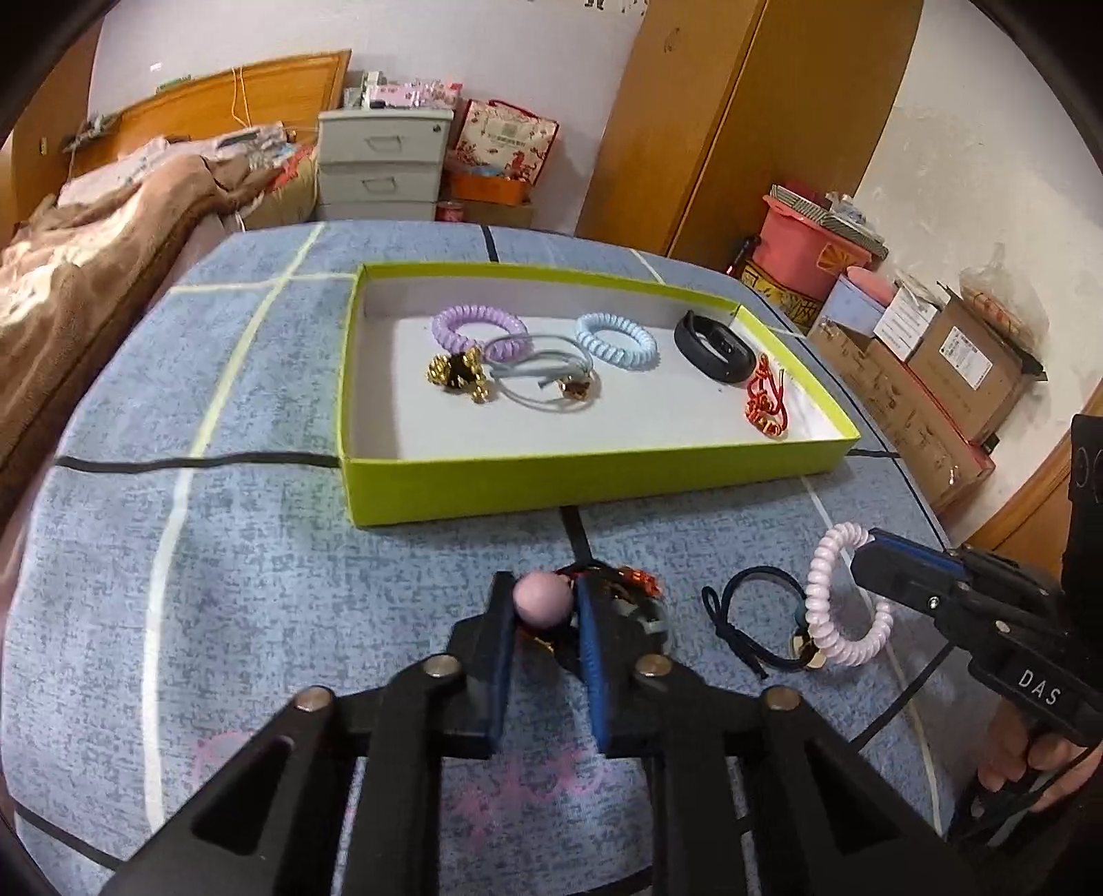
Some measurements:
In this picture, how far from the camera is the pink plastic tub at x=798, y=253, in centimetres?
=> 82.9 centimetres
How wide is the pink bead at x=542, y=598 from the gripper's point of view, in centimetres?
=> 1.5 centimetres
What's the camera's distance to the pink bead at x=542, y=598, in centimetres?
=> 10.5 centimetres
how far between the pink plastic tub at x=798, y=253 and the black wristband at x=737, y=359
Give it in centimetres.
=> 89.1 centimetres
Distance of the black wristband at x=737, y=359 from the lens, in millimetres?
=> 275 millimetres
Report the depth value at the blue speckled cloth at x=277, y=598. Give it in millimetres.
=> 112 millimetres
